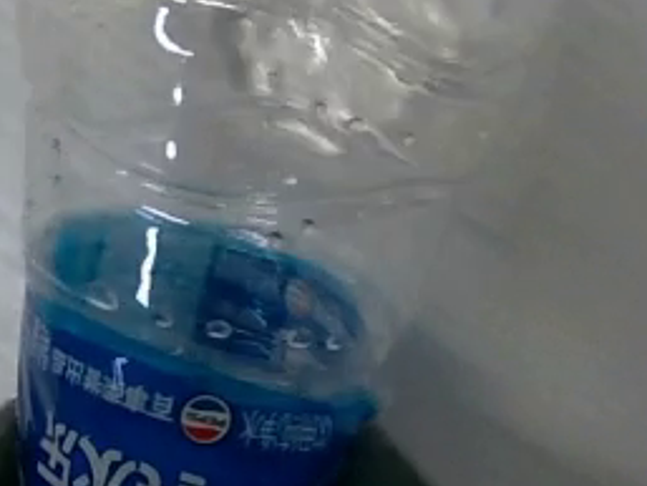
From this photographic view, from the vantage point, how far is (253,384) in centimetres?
10.9

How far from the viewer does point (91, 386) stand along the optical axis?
109 millimetres

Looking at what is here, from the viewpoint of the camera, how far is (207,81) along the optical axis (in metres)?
0.156

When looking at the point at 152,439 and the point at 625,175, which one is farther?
the point at 625,175

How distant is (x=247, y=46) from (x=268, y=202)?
0.080 ft

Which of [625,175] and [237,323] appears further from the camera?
[625,175]

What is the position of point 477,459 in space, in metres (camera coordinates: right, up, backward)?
(0.025, -0.037, -0.168)

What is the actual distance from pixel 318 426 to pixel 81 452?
0.089ft

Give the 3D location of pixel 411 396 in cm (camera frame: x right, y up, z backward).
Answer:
(1.4, -2.6, -16.7)

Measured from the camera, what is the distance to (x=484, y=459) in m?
0.168

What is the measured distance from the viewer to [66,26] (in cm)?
16.0

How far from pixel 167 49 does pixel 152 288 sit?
59 mm

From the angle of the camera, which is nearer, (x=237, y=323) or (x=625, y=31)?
(x=237, y=323)

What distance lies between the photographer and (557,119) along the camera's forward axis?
156 mm

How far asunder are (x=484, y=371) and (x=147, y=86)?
0.236 ft

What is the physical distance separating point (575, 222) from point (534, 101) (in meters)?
0.020

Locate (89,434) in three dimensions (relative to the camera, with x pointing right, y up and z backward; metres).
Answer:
(-0.027, -0.022, -0.109)

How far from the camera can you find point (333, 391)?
0.378ft

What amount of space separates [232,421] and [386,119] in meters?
0.061

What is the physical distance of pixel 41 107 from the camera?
0.164 metres

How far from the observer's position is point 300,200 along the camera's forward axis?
0.153 m
